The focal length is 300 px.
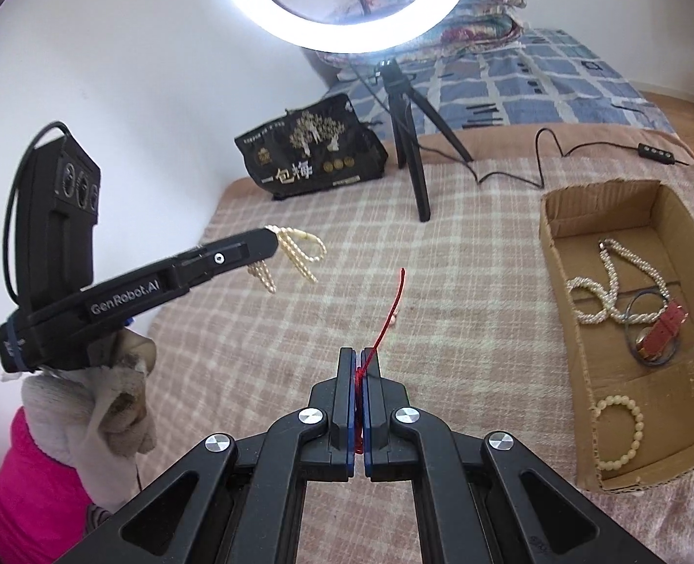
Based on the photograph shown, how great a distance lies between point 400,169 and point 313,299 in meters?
0.247

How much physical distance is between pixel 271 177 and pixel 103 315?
1.511ft

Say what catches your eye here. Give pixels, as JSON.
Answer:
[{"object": "thin red cord", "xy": [391, 306]}, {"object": "cardboard box", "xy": [555, 228]}, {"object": "pearl strand", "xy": [296, 255]}]

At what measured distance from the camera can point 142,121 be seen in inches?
17.58

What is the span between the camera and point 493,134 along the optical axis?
39.7 centimetres

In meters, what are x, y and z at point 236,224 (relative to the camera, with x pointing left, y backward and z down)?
(0.223, -0.570, -0.114)

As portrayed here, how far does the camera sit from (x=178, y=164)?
21.33 inches

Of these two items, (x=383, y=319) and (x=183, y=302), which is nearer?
(x=383, y=319)

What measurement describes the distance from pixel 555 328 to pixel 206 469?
0.882ft

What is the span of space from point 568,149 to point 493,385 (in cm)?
35.5

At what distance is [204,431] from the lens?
12.41 inches

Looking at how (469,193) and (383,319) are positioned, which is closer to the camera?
(383,319)

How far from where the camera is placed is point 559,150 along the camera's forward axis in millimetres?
309

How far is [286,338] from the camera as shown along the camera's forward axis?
13.62 inches

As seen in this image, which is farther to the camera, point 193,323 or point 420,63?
point 420,63

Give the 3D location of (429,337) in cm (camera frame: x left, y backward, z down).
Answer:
(-7.7, -27.1, 5.2)

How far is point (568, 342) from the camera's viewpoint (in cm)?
19.0

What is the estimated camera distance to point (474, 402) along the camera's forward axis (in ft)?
0.712
